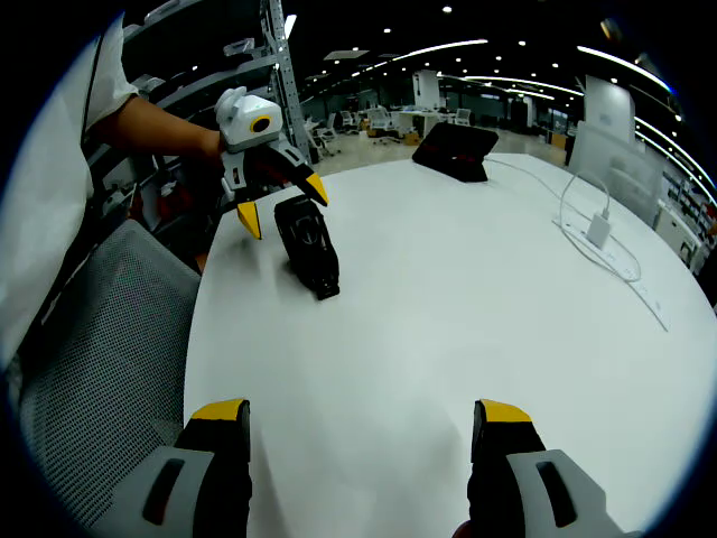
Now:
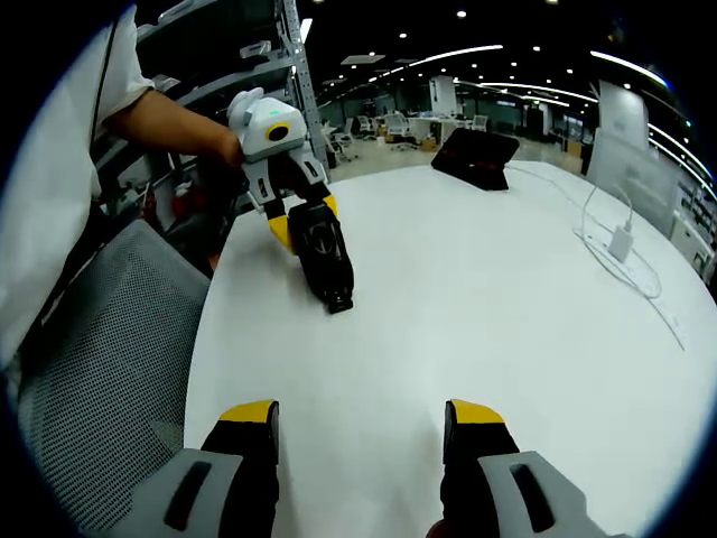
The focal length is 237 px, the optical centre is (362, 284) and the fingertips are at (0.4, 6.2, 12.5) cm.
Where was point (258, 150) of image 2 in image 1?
[242, 140]
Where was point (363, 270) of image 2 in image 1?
[348, 260]
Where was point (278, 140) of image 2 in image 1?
[261, 131]
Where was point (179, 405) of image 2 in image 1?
[177, 401]
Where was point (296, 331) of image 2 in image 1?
[285, 321]
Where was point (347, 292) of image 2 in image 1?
[333, 278]
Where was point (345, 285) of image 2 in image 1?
[331, 272]
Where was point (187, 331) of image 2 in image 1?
[181, 326]
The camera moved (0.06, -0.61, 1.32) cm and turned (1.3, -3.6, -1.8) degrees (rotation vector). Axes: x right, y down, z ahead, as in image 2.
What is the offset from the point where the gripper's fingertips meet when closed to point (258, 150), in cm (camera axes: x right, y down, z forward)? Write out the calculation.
In image 1: (242, 140)
Lens distortion: too large to triangulate
Depth by eye ≈ 21.5 cm
Right of the camera ≈ -11.5 cm
Down from the camera ≈ -14.9 cm
From the fingertips = (right, down, depth) - fingertips = (-11.5, -14.9, 21.5) - (0.4, 6.2, 12.5) = (-11.9, -21.1, 9.0) cm
Would closing now pinch that exact spot? no
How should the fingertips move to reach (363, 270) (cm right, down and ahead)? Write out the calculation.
In image 1: (348, 260)
Lens distortion: small
Corrected for the turn = (348, 260) rotated by (-1.3, 3.6, 1.8) degrees = (364, 265)
Shift in y = 265 - 270 = -5 px, too small to triangulate
Depth by eye ≈ 26.3 cm
Right of the camera = (x - centre x) * depth / focal length = (363 - 362) * 26.3 / 237 = 0.1 cm
Down from the camera = (y - centre y) * depth / focal length = (270 - 284) * 26.3 / 237 = -1.6 cm
From the fingertips = (right, down, depth) - fingertips = (0.1, -1.6, 26.3) - (0.4, 6.2, 12.5) = (-0.3, -7.8, 13.8) cm
Would closing now pinch that exact spot? no
